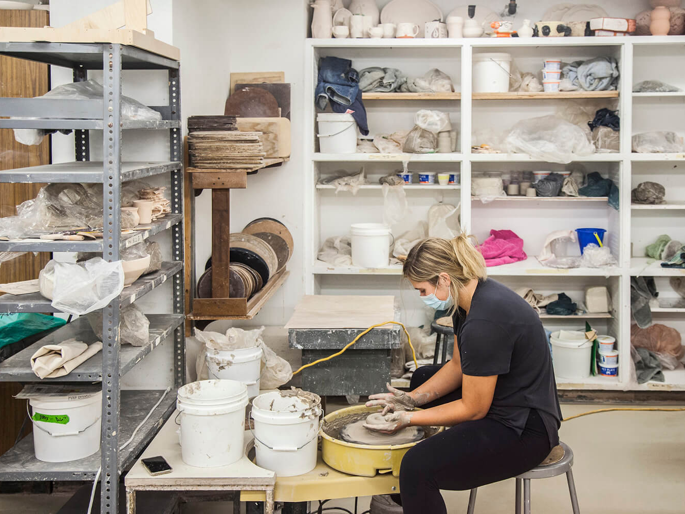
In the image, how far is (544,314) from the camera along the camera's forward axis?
4.92m

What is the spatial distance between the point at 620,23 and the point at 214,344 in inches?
128

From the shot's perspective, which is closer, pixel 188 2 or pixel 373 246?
pixel 188 2

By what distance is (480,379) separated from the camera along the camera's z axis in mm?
2389

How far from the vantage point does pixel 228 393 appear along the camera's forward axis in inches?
106

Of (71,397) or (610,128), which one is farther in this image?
(610,128)

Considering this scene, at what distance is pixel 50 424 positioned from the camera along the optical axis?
8.56 feet

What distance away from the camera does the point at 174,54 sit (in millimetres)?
3130

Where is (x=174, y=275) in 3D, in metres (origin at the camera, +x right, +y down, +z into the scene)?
(-0.77, 0.08, 3.33)

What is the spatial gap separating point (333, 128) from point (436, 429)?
98.0 inches

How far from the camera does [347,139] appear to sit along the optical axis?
4754 mm

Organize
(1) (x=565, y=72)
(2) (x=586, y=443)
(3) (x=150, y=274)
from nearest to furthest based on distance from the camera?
(3) (x=150, y=274), (2) (x=586, y=443), (1) (x=565, y=72)

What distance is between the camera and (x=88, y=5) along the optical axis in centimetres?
330

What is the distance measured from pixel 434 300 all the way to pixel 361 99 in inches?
102

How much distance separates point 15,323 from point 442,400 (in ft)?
5.93

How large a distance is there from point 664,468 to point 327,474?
84.4 inches

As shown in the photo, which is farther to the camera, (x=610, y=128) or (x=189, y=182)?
(x=610, y=128)

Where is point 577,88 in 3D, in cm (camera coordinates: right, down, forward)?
(156, -112, 478)

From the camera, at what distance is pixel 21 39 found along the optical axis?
8.13ft

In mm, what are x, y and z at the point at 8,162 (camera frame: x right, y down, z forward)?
(-1612, -458, 3544)

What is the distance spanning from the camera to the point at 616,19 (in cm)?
460

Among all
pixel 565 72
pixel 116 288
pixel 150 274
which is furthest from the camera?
pixel 565 72

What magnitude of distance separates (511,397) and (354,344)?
35.2 inches
